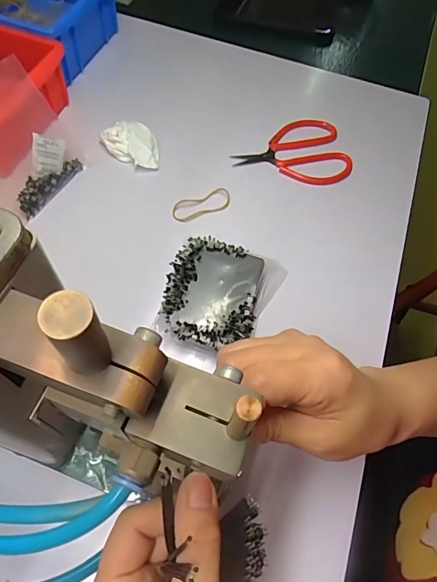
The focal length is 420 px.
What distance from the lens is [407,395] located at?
0.270 m

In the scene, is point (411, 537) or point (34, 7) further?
point (34, 7)

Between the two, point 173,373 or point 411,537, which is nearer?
point 173,373

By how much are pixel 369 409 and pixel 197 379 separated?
12.0cm

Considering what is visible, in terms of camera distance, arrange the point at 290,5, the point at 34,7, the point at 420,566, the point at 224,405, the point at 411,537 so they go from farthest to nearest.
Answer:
the point at 290,5
the point at 34,7
the point at 411,537
the point at 420,566
the point at 224,405

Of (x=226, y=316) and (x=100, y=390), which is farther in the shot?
(x=226, y=316)

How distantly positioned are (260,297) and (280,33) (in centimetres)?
41.6

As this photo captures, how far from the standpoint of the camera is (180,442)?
14.2 centimetres

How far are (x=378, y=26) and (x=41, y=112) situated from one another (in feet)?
1.998

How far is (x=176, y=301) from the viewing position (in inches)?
12.61

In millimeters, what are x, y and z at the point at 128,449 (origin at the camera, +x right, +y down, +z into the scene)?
(-30, 53, 142)

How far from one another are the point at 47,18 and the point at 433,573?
0.641 m

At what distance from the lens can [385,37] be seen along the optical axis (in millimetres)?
725

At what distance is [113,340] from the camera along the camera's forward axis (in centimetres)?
13.5

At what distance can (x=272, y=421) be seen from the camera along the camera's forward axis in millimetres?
223

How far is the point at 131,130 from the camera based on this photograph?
15.89 inches

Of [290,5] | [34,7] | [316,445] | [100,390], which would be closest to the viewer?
[100,390]

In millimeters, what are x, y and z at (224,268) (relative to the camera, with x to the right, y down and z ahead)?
(5, -18, 339)

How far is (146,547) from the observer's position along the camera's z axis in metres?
0.197

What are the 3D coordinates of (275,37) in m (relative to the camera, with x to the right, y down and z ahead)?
(0.077, -0.342, 0.572)

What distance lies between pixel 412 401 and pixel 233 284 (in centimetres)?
14.8

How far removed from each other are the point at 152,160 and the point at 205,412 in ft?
1.019

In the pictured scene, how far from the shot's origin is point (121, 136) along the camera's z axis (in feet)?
1.319
